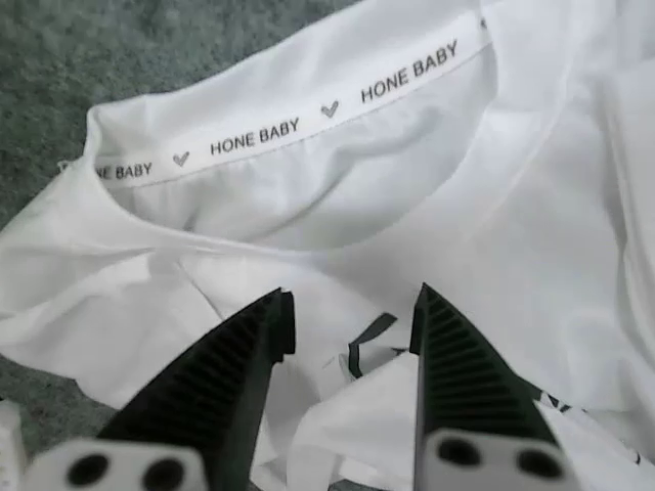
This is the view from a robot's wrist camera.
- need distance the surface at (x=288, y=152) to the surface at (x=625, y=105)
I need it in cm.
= 10
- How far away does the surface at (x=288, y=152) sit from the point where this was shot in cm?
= 15
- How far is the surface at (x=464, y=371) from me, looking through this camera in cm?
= 10
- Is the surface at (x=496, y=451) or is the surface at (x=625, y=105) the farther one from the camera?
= surface at (x=625, y=105)
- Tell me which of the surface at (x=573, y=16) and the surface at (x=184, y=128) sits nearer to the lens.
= surface at (x=573, y=16)
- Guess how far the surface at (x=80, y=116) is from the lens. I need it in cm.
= 14
